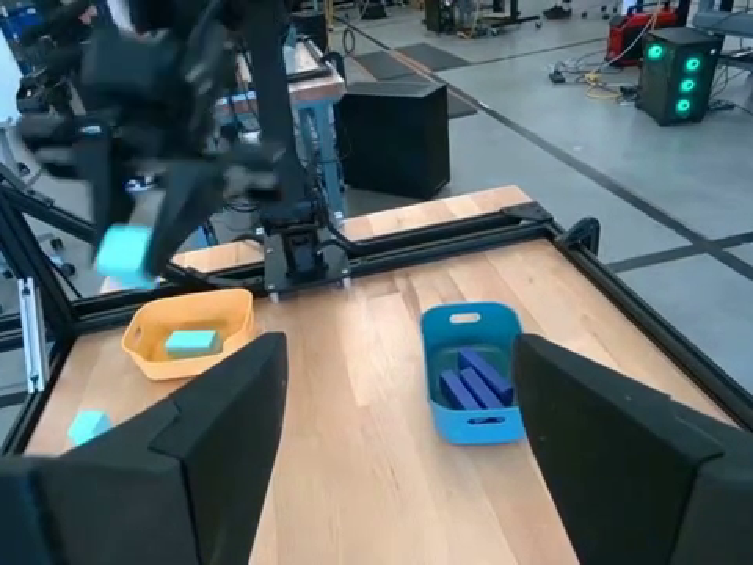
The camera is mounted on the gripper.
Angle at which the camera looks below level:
35 degrees
